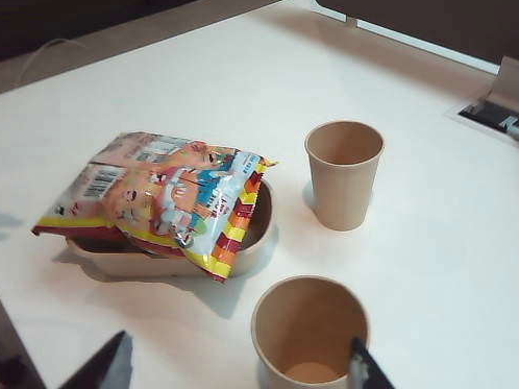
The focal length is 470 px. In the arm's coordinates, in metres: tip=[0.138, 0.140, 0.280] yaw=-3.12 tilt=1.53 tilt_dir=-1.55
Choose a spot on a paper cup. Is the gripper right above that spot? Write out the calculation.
Paper cup: at (345, 148)
Spot straight below the gripper: below the image
Error right in the image ≈ 0.056 m
Error up in the image ≈ 0.348 m
Image right, in the arm's axes = (cos(yaw), sin(yaw)) = (cos(-3.12), sin(-3.12)) = (-1.000, -0.022)
Image up, in the arm's axes = (-sin(yaw), cos(yaw)) = (0.022, -1.000)
Move = error right · image right + error up · image up = 0.056 · (-1.000, -0.022) + 0.348 · (0.022, -1.000) = (-0.048, -0.349) m
New position = tip + move = (0.138, 0.140) + (-0.048, -0.349) = (0.090, -0.209) m
Length of the move = √((-0.048)² + (-0.349)²) = 0.352 m
Lined up (within 0.02 m)? 0.352 ≥ 0.02, so no
